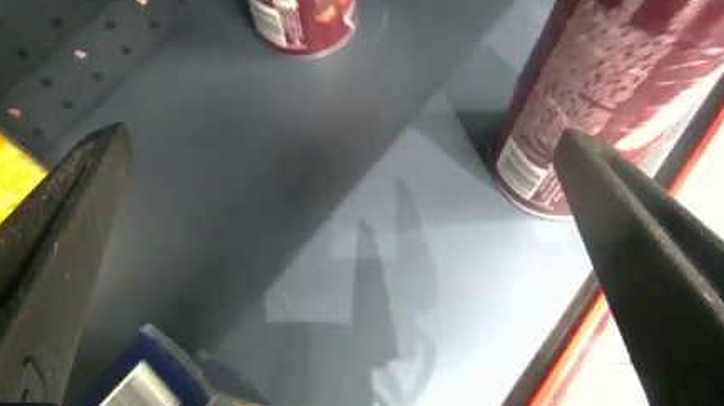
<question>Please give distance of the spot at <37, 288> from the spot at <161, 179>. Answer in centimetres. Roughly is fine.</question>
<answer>about 23 centimetres</answer>
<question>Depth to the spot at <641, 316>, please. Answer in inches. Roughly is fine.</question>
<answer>about 4 inches</answer>
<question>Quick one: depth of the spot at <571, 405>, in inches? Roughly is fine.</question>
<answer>about 11 inches</answer>
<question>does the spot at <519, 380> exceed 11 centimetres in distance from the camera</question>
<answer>yes</answer>
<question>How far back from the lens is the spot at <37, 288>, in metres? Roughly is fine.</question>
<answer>about 0.08 metres</answer>
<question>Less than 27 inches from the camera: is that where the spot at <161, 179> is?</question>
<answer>yes</answer>
